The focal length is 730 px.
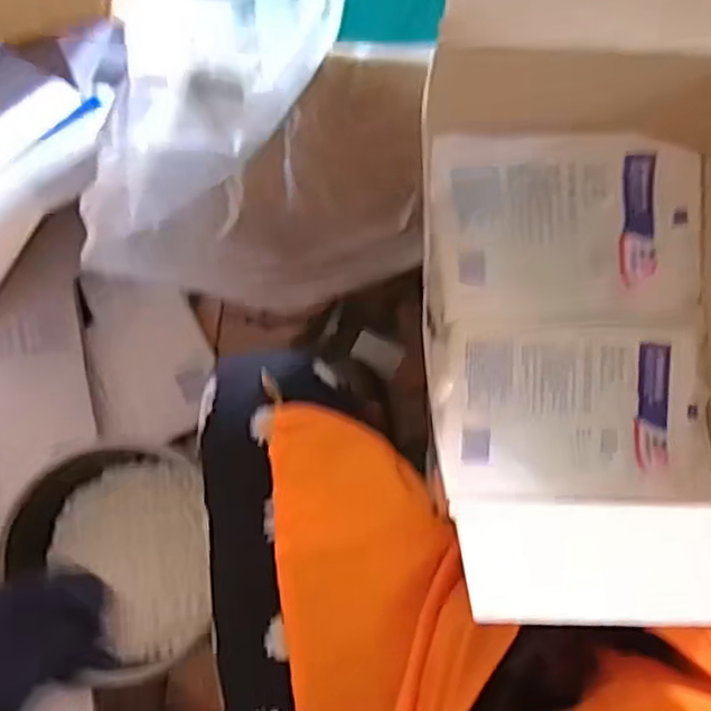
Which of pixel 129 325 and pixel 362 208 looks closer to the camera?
pixel 362 208

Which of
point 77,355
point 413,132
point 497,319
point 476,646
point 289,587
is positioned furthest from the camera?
point 77,355

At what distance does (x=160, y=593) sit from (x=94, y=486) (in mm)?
140

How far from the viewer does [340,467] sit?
472 millimetres

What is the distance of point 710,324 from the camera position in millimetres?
481

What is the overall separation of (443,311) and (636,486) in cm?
17.8

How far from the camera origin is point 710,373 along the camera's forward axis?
0.47m

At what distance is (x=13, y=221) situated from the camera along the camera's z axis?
95.8 centimetres

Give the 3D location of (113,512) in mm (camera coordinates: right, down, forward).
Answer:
(-259, 175, 834)

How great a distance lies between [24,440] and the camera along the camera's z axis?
3.405 ft

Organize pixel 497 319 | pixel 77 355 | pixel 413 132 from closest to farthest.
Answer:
pixel 497 319
pixel 413 132
pixel 77 355

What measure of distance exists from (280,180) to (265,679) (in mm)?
331

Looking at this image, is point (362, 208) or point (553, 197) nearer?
point (553, 197)

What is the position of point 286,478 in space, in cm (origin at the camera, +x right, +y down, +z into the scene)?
(-4.3, 8.1, 47.7)

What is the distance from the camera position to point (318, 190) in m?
0.57

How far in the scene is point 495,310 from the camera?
50.4 centimetres

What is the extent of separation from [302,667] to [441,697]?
8.7 cm

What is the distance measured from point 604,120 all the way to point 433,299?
17.1 cm

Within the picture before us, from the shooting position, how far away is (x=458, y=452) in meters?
0.49

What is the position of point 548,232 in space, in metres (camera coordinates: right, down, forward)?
(0.136, -0.085, 0.515)

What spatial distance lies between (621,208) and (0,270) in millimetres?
745

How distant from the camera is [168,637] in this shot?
0.78m
